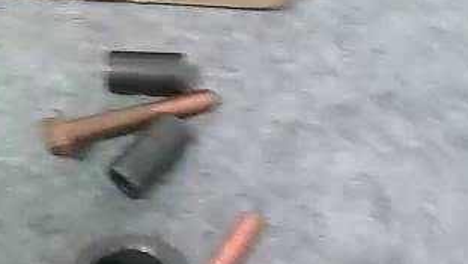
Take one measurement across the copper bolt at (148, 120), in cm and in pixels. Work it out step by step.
True span: about 7.2 cm
Opposite edges: (46, 139), (210, 109)
Span in pixels = sqrt((210 - 46)^2 + (139 - 109)^2) = 167 px
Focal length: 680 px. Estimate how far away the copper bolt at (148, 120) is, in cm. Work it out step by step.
Distance = focal length * true span / span in pixels = 680 * 7.2 / 167 = 29.3 cm
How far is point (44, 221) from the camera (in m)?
0.275
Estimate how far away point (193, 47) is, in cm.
31.4
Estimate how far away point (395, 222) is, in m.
0.273
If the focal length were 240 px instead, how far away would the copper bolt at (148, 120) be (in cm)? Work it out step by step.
Distance = focal length * true span / span in pixels = 240 * 7.2 / 167 = 10.3 cm
